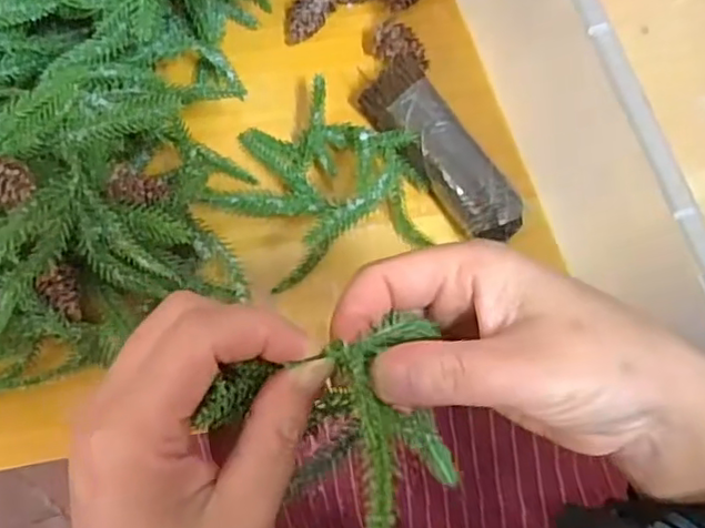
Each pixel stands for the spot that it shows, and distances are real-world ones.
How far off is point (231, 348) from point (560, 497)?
0.275m

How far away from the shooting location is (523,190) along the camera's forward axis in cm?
40.1

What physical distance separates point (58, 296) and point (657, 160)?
0.265 metres

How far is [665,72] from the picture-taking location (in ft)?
1.421

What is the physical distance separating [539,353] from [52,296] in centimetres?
22.8

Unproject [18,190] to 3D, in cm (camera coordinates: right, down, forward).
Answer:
(-14.1, -3.1, 27.3)

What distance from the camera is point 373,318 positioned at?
0.222 metres

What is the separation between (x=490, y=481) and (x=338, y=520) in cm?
9.5

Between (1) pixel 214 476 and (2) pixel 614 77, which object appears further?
(2) pixel 614 77

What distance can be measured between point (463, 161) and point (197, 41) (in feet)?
0.526

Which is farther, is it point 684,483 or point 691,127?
point 691,127

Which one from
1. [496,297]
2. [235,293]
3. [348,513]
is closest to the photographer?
[496,297]

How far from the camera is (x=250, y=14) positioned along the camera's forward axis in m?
0.401

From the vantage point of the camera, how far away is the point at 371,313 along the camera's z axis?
222mm

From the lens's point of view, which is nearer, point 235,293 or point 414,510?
point 235,293

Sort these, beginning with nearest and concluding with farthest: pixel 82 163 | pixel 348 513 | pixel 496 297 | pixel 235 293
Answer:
pixel 496 297, pixel 82 163, pixel 235 293, pixel 348 513

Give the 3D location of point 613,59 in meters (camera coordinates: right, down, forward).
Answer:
(0.095, -0.075, 0.259)

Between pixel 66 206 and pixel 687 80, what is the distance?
367mm

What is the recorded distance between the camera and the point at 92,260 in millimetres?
309

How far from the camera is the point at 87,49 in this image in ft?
1.065

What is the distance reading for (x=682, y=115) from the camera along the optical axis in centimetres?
43.5

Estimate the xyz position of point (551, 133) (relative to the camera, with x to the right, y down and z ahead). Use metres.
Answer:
(0.105, -0.070, 0.373)

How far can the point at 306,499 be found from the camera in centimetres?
40.3
